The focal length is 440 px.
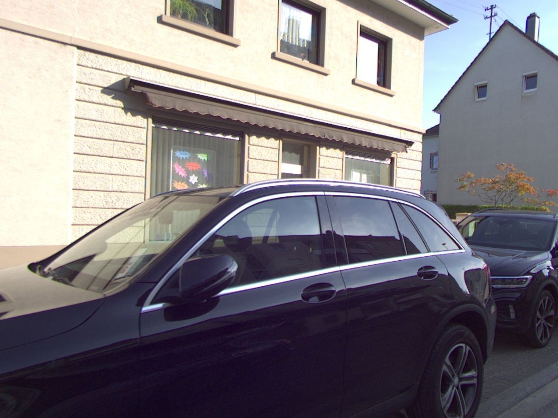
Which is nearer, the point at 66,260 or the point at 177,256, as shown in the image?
the point at 66,260

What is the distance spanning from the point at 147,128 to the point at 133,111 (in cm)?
36

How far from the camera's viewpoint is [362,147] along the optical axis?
1129 centimetres

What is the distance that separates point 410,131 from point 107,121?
8457mm

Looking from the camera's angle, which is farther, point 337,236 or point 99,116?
point 99,116

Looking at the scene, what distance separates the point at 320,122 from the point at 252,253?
719cm

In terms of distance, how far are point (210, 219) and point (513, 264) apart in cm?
418

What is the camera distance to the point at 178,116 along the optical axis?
8099 mm

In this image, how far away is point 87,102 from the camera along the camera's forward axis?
7075 mm

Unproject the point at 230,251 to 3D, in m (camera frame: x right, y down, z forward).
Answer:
(-0.39, 0.33, 3.47)

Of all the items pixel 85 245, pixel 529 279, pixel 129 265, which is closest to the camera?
pixel 85 245

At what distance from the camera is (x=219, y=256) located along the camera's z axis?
3497 millimetres

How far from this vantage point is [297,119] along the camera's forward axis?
9576 mm

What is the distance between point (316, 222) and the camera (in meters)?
2.42

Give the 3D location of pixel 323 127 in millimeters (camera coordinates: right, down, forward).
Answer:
(1013, -1793, 10051)

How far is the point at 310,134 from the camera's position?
398 inches

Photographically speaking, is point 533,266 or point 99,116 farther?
point 99,116

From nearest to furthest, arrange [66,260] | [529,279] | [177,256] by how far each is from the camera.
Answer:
[66,260] → [177,256] → [529,279]

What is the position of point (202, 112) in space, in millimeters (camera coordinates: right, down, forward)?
(-1451, -1748, 8318)

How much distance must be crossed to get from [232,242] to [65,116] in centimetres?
489

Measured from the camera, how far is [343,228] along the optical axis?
253cm

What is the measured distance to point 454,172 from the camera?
27203 millimetres

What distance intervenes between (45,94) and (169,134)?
7.96ft
